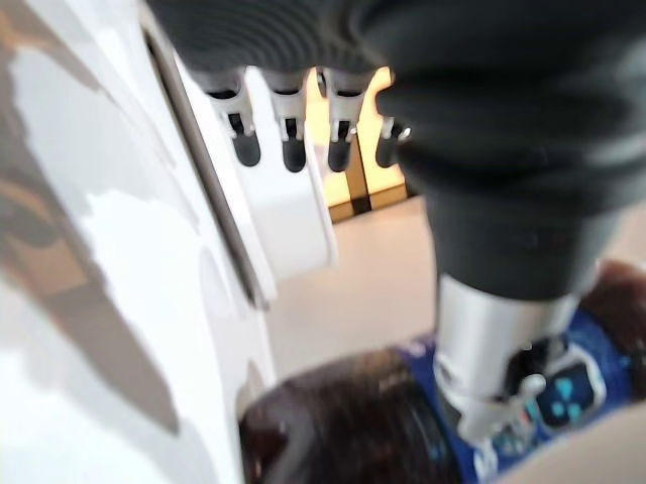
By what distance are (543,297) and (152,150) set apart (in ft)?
0.647

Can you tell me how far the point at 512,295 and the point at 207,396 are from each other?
0.112 m

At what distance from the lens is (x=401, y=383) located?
133 millimetres

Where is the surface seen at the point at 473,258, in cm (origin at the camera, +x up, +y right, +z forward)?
(0.0, 3.0, 6.6)

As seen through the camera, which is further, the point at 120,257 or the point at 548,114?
the point at 120,257

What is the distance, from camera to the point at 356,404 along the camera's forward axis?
0.428 ft

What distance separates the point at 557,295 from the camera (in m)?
0.065

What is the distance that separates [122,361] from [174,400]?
27 millimetres

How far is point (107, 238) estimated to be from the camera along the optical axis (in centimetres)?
8.5

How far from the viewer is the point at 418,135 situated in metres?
0.059

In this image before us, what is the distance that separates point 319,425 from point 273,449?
0.071ft

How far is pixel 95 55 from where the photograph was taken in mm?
125

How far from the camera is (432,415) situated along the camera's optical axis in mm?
125

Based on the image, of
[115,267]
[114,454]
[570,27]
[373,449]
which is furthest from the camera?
[373,449]

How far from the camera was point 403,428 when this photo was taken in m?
0.123

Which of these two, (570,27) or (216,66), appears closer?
(570,27)

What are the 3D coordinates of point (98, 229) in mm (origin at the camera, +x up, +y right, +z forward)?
(8, -60, 82)

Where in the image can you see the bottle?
[405,425]
